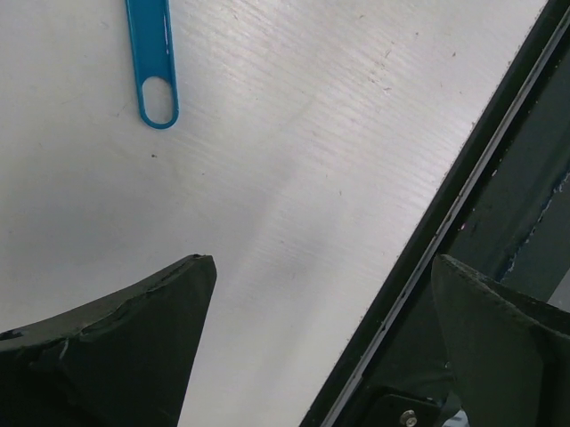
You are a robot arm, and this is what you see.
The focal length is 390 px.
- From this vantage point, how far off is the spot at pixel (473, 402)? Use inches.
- 3.9 inches
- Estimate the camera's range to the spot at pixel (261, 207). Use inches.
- 9.1 inches
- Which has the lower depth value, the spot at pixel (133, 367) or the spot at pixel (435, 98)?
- the spot at pixel (133, 367)
